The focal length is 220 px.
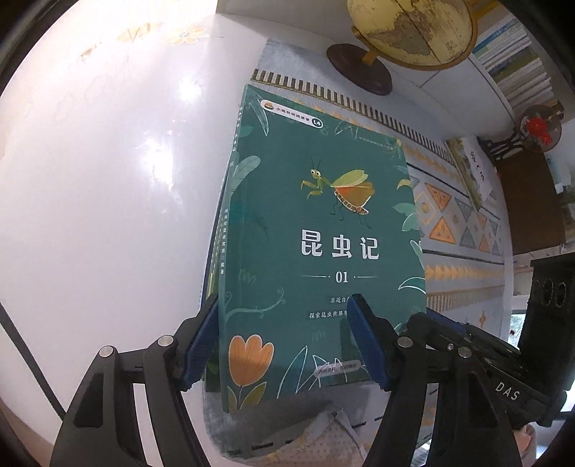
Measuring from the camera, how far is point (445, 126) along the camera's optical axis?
1.213ft

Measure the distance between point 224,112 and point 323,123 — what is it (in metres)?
0.11

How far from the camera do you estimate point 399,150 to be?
0.653 ft

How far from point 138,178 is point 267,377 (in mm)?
196

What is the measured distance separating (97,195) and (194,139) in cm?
11.4

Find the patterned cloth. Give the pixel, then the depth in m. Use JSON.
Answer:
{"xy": [464, 230], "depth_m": 0.304}

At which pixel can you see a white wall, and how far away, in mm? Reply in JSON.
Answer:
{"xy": [108, 180], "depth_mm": 158}

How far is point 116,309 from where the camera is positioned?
0.14 m

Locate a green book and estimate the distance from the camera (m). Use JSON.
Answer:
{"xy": [323, 234], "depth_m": 0.143}

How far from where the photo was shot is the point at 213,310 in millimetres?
97

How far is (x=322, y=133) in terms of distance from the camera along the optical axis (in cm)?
16.5

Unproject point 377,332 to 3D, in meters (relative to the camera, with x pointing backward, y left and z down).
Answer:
(-0.079, -0.037, 0.038)

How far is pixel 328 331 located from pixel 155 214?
6.51 inches

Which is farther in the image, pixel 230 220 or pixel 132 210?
pixel 132 210

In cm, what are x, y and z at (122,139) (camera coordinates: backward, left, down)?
(-16.9, 17.1, -10.5)

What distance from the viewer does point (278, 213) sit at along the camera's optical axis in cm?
13.4

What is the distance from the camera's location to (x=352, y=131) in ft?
0.59

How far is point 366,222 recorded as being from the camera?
15.9cm

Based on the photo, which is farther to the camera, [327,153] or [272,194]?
[327,153]

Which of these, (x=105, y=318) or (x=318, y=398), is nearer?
(x=105, y=318)
